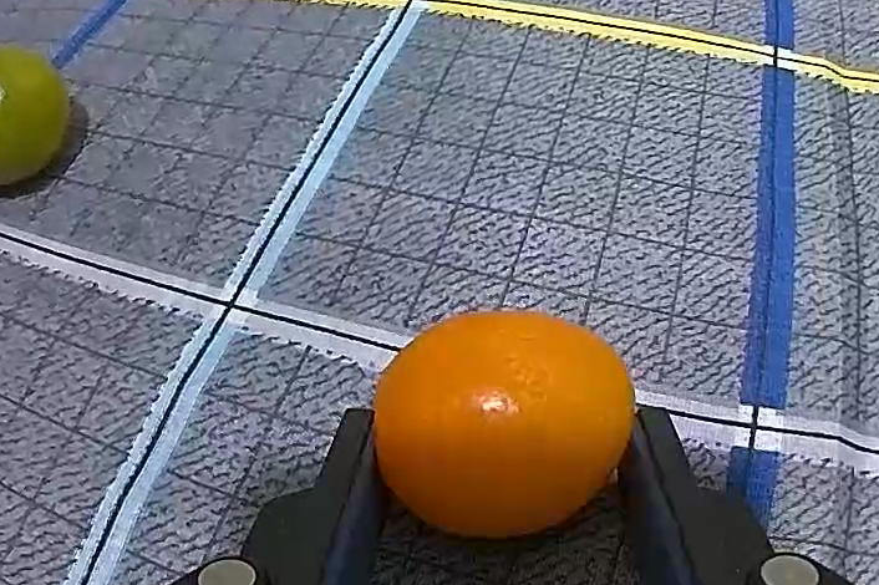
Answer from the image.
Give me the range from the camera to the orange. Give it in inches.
3.9
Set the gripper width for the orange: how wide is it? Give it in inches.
1.4
